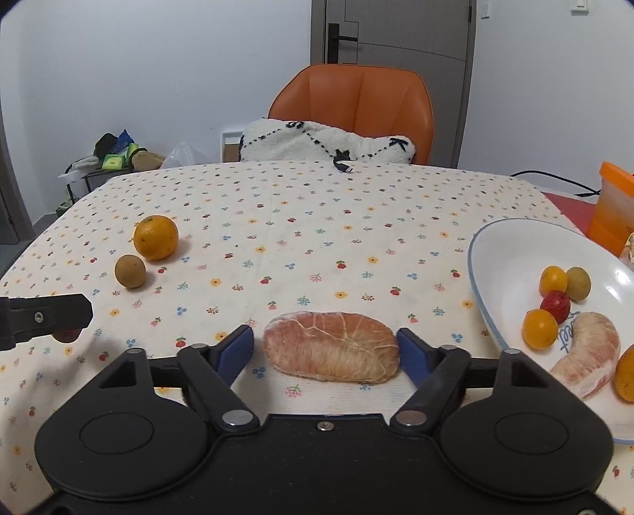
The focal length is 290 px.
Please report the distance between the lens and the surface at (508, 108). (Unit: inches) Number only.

38.1

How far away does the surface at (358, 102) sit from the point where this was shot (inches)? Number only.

28.8

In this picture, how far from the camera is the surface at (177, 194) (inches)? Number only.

12.1

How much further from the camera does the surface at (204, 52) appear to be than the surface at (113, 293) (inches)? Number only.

37.7

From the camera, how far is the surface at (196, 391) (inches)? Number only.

2.6

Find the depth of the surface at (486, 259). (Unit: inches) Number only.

6.8

